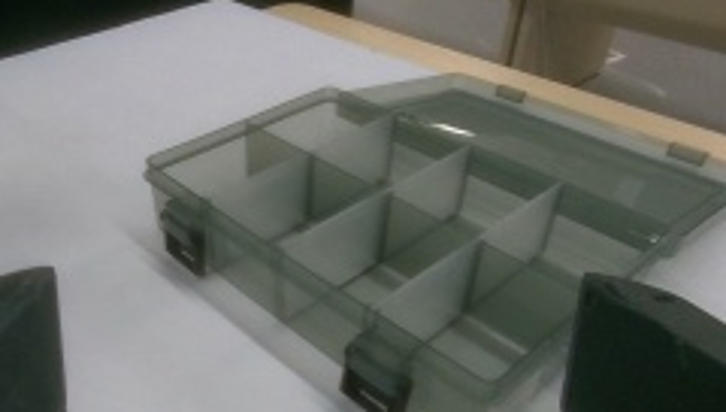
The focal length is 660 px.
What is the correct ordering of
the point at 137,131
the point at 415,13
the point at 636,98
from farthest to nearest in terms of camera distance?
the point at 415,13 > the point at 636,98 > the point at 137,131

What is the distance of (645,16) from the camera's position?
1625 mm

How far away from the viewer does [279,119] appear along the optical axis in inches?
14.41

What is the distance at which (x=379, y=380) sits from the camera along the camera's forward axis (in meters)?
0.228

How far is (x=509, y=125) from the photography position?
1.471 ft

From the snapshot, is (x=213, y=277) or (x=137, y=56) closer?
(x=213, y=277)

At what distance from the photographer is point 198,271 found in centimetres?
29.3

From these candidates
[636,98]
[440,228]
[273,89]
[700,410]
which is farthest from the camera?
[636,98]

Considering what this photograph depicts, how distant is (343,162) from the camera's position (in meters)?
0.347

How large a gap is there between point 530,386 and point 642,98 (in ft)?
6.953

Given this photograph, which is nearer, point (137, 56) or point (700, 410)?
point (700, 410)

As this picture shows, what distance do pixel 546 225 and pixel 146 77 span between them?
322 mm

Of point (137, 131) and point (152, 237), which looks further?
point (137, 131)

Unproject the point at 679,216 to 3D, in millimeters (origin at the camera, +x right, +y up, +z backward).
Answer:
(156, -6, -361)

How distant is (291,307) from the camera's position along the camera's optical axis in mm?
266

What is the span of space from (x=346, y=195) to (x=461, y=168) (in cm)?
6.1

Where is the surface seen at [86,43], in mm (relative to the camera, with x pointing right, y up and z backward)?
(-237, 139, -543)

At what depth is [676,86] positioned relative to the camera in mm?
2256

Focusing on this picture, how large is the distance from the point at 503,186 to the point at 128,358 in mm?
196

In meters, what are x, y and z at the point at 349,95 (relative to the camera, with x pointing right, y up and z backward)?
(-0.010, 0.063, -0.390)

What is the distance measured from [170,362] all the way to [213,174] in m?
0.117

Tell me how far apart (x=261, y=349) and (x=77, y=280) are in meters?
0.099

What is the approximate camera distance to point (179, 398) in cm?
23.9
